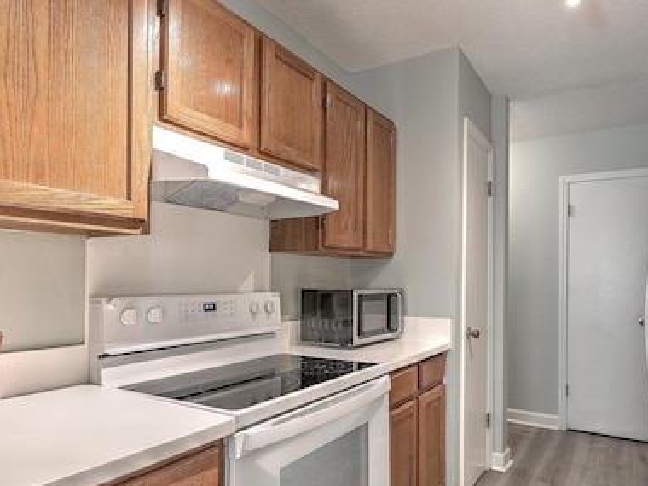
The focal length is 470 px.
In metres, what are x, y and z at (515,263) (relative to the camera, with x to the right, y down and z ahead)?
(1.65, 0.18, 3.87)

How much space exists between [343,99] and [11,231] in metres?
1.38

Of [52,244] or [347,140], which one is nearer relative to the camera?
[52,244]

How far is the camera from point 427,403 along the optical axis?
2111 mm

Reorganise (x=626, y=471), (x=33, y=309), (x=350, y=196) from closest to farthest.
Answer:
(x=33, y=309) < (x=350, y=196) < (x=626, y=471)

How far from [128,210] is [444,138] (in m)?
1.68

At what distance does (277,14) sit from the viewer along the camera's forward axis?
231cm

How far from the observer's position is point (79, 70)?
4.13 ft

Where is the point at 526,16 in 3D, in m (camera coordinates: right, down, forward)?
(0.94, -1.03, 2.16)

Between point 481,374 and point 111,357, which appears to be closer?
point 111,357

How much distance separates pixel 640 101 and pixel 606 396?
2158 millimetres

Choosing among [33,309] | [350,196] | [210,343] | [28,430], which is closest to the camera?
[28,430]

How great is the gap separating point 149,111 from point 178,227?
20.5 inches

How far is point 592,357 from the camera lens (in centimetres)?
343

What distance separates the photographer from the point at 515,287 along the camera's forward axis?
386 centimetres

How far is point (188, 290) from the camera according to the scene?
1.84 metres

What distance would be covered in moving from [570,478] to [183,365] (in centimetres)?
240

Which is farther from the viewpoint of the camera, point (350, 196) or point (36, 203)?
point (350, 196)

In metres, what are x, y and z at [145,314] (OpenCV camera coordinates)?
(-0.56, 0.24, 1.59)

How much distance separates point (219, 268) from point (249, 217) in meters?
0.28

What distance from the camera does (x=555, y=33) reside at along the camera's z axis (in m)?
2.28

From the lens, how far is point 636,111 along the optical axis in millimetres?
3190

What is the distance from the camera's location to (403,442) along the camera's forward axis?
1.92m
